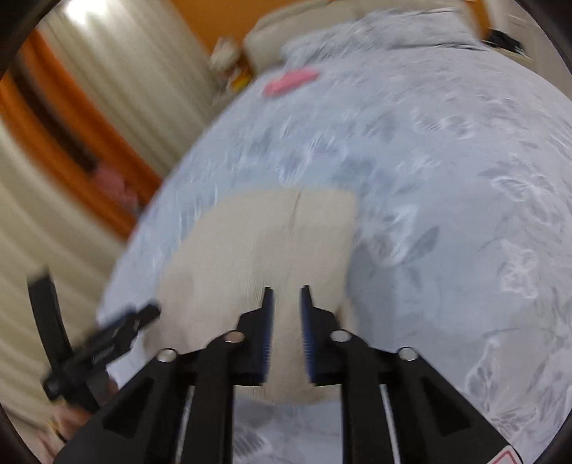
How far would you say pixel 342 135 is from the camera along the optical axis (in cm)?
38.2

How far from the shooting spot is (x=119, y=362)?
305mm

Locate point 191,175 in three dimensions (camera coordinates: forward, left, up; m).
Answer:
(0.616, 0.295, 0.201)

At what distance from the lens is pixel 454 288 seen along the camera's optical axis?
6.42 inches

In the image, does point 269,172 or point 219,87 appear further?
point 219,87

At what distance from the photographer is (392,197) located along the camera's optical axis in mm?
255

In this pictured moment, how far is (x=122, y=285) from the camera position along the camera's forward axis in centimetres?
45.8

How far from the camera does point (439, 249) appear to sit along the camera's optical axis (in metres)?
0.19

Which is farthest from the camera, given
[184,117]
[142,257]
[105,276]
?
[184,117]

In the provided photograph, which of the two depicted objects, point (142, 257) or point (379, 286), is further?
point (142, 257)

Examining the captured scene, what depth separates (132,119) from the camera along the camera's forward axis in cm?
100.2

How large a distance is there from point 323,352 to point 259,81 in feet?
5.42

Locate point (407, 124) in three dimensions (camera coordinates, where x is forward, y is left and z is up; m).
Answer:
(0.322, -0.220, 0.212)

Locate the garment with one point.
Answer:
(257, 243)

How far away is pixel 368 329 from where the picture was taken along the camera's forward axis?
18.4 centimetres

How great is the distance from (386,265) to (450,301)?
0.08m

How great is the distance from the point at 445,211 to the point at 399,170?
0.313ft

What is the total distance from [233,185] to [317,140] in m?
0.20
